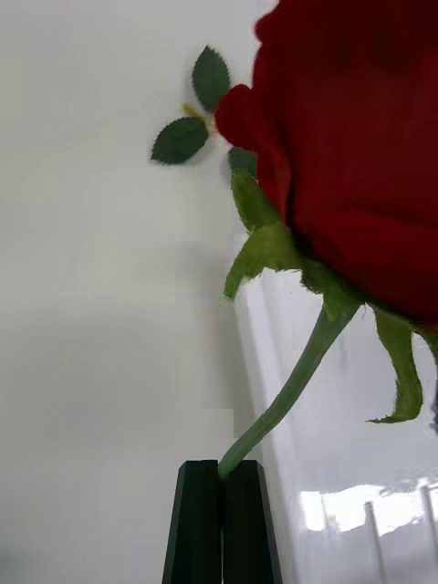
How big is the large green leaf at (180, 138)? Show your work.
Actual size ≈ 4.2 cm
Endpoints: (159, 160), (201, 119)
Size in the image = √((201 - 159)² + (160 - 119)²) = 59 px
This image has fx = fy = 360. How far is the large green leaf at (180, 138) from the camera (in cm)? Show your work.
Distance from the camera = focal length · actual size / size in the image = 360 · 4.2 / 59 = 25.6 cm
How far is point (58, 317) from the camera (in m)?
0.254
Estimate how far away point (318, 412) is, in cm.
27.0
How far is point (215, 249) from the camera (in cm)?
26.9
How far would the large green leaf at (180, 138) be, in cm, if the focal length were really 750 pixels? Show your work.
Distance from the camera = focal length · actual size / size in the image = 750 · 4.2 / 59 = 53.4 cm
